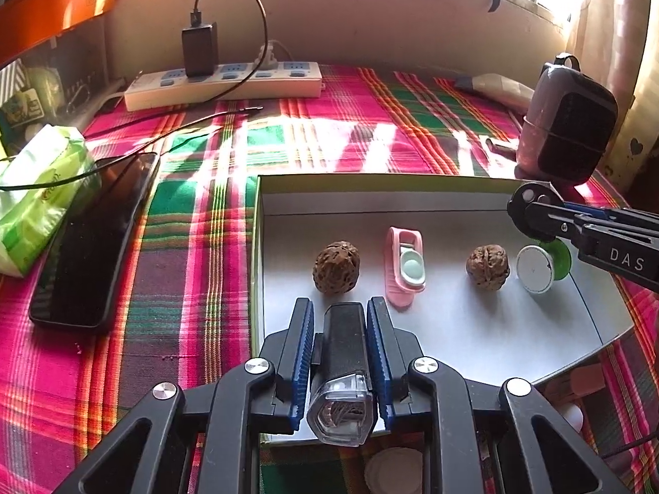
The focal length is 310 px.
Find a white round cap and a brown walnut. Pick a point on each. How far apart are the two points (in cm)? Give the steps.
White round cap: at (393, 472), depth: about 9.5 cm
Brown walnut: at (337, 267), depth: about 15.0 cm
Offset in the image plane: about 8.5 cm
Depth offset = 15.0 - 9.5 = 5.5 cm
Distance = sqrt(offset in the image plane^2 + depth offset^2) = sqrt(8.5^2 + 5.5^2) = 10.1 cm
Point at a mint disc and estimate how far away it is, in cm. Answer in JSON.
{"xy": [407, 267], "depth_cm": 16.2}
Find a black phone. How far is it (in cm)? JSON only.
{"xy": [92, 239], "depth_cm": 16.1}
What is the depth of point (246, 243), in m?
0.19
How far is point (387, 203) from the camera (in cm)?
21.2
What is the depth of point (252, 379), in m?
0.07
